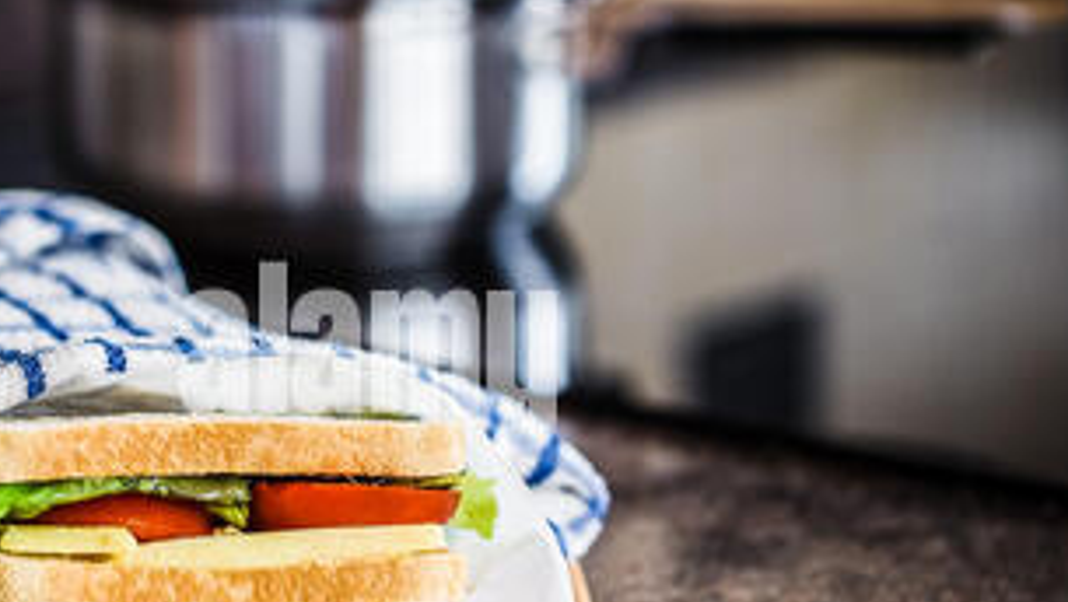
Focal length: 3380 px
(1) For this image, determine the depth of the toasted bread slice at (194, 446). Measure in centimetres.
Solution: 78.5
